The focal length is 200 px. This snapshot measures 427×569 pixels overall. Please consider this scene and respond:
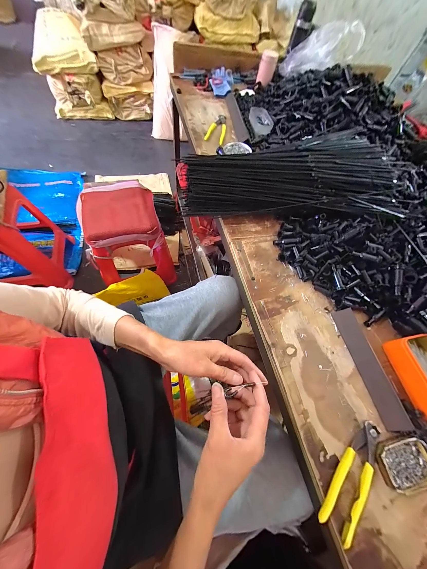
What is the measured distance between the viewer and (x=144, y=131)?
5.754 feet

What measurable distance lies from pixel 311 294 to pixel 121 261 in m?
1.074

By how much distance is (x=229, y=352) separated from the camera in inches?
11.78

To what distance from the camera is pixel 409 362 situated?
0.376 meters

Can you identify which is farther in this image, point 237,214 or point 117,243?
point 117,243

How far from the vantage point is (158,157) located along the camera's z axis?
5.394ft

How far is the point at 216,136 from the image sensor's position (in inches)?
26.87

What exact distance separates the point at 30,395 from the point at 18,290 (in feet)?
0.579

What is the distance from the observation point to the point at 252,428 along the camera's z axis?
0.239 metres

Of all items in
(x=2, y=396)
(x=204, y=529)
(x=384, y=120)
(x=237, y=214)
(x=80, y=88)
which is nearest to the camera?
(x=2, y=396)

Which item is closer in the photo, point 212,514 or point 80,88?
point 212,514

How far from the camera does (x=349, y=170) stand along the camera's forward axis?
493 millimetres

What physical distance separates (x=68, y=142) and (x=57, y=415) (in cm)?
208.9

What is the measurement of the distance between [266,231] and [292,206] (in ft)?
0.281

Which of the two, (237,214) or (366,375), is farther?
(237,214)

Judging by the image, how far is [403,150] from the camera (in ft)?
2.168

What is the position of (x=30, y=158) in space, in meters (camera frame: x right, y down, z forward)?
(-1.381, -0.948, 1.493)

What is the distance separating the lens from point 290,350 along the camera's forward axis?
0.392 meters

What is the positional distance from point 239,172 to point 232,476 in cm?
54.4

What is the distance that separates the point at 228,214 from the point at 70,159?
1.707 metres

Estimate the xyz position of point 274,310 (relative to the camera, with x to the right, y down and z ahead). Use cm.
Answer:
(13.0, 5.6, 42.4)

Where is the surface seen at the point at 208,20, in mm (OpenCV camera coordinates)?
(-33, -1721, 1291)

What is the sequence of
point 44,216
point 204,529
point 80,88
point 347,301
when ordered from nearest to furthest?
point 204,529, point 347,301, point 44,216, point 80,88
